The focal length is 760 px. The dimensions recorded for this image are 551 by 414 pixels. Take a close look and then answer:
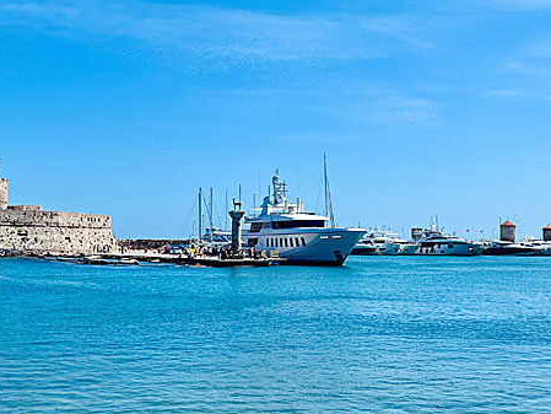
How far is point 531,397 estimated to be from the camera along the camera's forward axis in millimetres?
13888

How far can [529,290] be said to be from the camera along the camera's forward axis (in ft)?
167

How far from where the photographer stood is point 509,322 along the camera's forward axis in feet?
94.2

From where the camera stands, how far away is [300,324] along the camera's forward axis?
90.2ft

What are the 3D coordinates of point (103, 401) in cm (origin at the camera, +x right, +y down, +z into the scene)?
(-303, 344, 1368)

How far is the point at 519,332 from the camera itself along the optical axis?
2518cm

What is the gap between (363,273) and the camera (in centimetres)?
7511

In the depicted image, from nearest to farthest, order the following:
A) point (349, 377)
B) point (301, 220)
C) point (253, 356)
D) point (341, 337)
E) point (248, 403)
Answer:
1. point (248, 403)
2. point (349, 377)
3. point (253, 356)
4. point (341, 337)
5. point (301, 220)

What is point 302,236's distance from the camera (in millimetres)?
77335

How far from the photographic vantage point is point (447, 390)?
14.7m

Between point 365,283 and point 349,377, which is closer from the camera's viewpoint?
point 349,377

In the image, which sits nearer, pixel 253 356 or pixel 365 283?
pixel 253 356

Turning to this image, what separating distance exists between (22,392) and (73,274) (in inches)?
2025

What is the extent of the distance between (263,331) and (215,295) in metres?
17.0

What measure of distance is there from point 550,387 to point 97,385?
29.4ft

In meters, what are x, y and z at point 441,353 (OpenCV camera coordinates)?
(4.42, 3.90, 20.07)

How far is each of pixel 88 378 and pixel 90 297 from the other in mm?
24505

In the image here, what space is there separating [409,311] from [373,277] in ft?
112

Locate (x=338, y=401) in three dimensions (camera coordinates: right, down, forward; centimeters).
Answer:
(114, 353, 1377)

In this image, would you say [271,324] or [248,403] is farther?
[271,324]

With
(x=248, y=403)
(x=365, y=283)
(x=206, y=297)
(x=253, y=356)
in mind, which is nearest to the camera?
(x=248, y=403)

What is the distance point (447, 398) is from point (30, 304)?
26.2 m

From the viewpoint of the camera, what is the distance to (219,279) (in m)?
58.4
